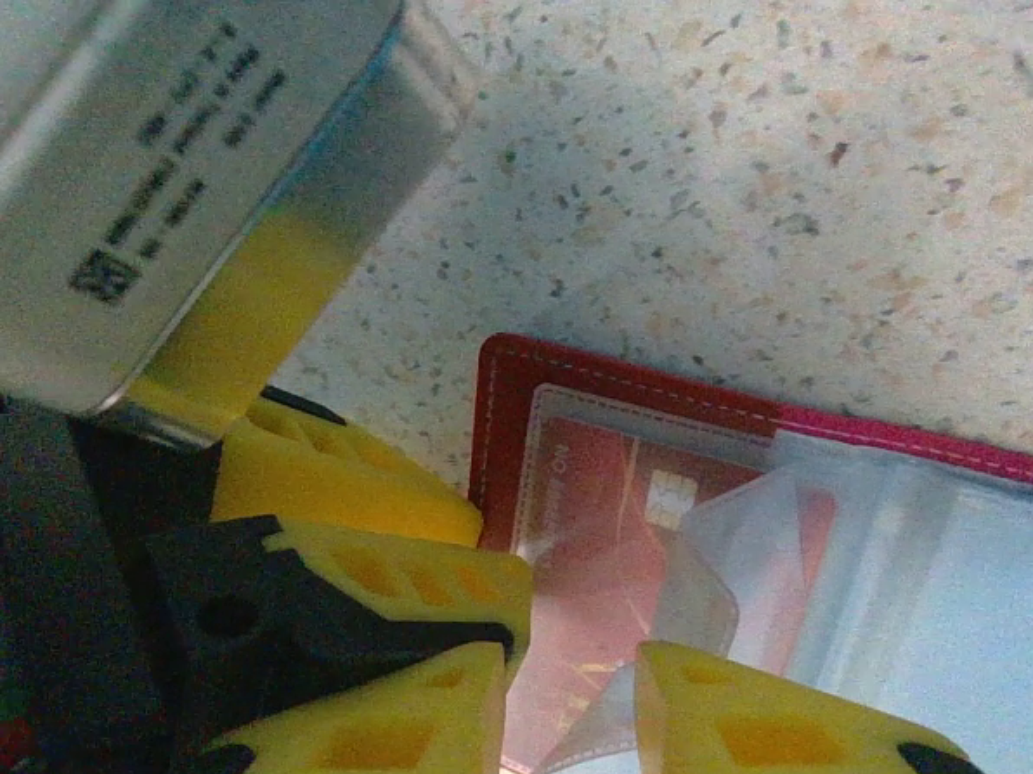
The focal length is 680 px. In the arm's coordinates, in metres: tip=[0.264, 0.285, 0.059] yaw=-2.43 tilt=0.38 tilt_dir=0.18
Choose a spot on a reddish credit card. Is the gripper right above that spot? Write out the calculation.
Reddish credit card: at (633, 522)
Spot straight below the gripper: (637, 544)
Offset right in the image ≈ 0.000 m
Offset up in the image ≈ 0.004 m
Image right, in the arm's axes = (cos(yaw), sin(yaw)) = (cos(-2.43), sin(-2.43)) = (-0.757, -0.653)
Image up, in the arm's axes = (-sin(yaw), cos(yaw)) = (0.653, -0.757)
Move = offset right × image right + offset up × image up = 0.000 × (-0.757, -0.653) + 0.004 × (0.653, -0.757) = (0.003, -0.003) m
Goal = tip + move = (0.264, 0.285) + (0.003, -0.003) = (0.267, 0.282) m
Length of the move = √(0.003² + (-0.003)²) = 0.004 m
Lined up (within 0.02 m)? 0.004 < 0.02, so yes
